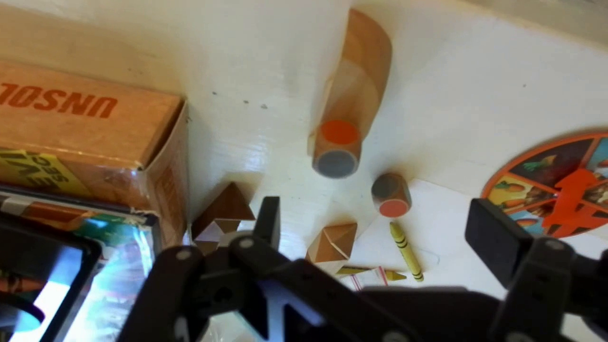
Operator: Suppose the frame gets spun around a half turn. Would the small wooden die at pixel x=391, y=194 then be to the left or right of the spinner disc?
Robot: right
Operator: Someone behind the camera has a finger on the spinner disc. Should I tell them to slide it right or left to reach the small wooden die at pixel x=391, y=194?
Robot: left
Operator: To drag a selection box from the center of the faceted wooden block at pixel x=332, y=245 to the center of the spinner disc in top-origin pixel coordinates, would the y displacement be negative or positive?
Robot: negative
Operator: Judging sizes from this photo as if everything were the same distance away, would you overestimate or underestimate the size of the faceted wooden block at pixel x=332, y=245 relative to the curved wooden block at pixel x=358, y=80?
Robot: underestimate
